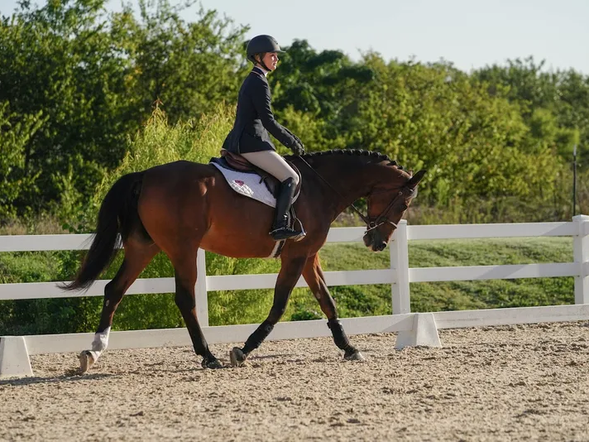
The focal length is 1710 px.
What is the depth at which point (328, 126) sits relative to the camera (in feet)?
198

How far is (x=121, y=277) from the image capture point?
44.8ft

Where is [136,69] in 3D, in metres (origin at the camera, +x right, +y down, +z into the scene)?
(-4.45, -4.26, 47.94)

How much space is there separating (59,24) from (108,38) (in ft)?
4.78

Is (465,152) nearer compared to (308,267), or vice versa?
(308,267)

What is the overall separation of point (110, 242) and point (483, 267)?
24.5ft

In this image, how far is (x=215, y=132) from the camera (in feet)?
70.7

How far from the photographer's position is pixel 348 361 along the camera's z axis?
47.0ft

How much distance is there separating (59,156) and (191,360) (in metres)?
30.5

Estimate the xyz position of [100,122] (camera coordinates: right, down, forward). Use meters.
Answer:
(-5.12, -2.61, 45.04)

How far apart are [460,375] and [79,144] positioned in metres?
32.8

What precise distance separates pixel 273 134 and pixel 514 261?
17823 millimetres

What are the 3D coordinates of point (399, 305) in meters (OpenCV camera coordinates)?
(1.15, 0.93, 18.73)

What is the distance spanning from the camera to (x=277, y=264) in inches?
790

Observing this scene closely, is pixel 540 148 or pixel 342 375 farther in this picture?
pixel 540 148

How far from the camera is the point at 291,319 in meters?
22.5

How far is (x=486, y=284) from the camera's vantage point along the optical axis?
95.4 ft

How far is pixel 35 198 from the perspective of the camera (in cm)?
4252

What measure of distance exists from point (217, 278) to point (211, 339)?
6.38 ft

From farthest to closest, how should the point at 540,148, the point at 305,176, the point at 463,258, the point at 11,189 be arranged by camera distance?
the point at 540,148 > the point at 11,189 > the point at 463,258 > the point at 305,176

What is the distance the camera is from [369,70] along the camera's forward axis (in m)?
68.3

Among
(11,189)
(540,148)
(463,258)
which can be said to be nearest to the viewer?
(463,258)
